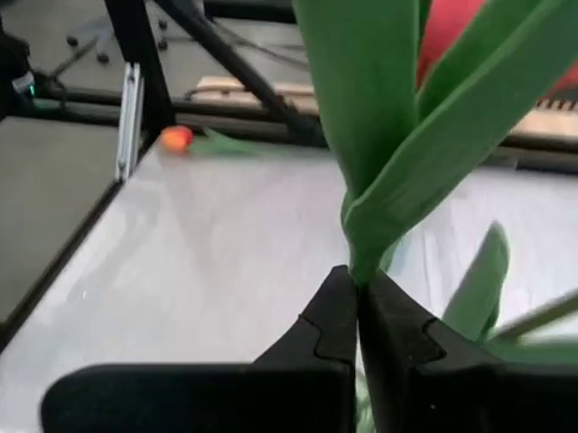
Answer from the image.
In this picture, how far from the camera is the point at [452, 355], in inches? 2.3in
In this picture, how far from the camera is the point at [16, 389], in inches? 13.9in
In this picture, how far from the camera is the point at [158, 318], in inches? 15.5in
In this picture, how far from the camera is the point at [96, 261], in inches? 17.6in
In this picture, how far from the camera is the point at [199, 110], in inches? 24.7in
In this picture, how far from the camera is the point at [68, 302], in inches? 16.2in
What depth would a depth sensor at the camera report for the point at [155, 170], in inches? 21.9in
